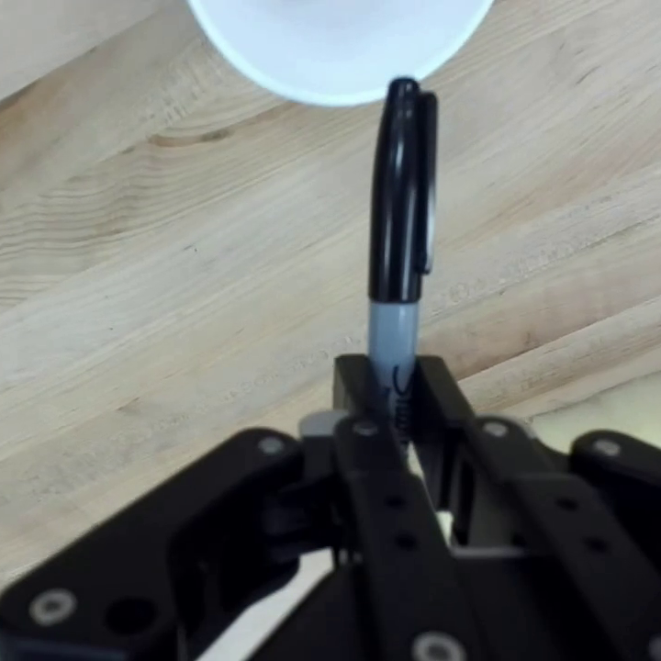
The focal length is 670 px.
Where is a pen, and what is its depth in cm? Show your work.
Location: (408, 134)
Edge pixels: (370, 260), (432, 262)
Apparent span = sqrt((432 - 370)**2 + (262 - 260)**2) = 62 px
True span ~ 1.4 cm
Distance = focal length * true span / apparent span = 670 * 1.4 / 62 = 15.1 cm
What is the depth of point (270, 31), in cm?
22.2
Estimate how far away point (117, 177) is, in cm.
30.9
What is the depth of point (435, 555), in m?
0.087
